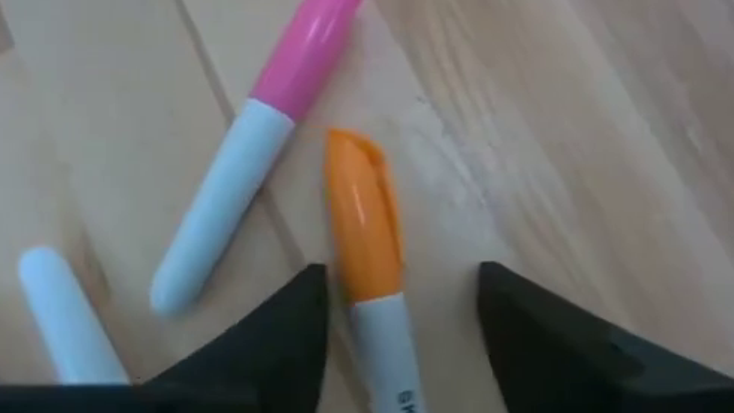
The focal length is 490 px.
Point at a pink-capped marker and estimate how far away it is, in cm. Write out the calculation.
Position in the image: (257, 134)
Endpoints: (232, 123), (281, 152)
Apparent size = √((281 − 232)² + (152 − 123)²) = 57 px
Real size ≈ 1.1 cm
Depth = focal length × real size ÷ apparent size = 490 × 1.1 ÷ 57 = 9.5 cm
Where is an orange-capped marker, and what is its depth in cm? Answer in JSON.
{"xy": [370, 261], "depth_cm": 9.0}
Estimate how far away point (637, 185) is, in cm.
9.9
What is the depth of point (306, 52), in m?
0.10
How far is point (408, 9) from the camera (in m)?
0.10
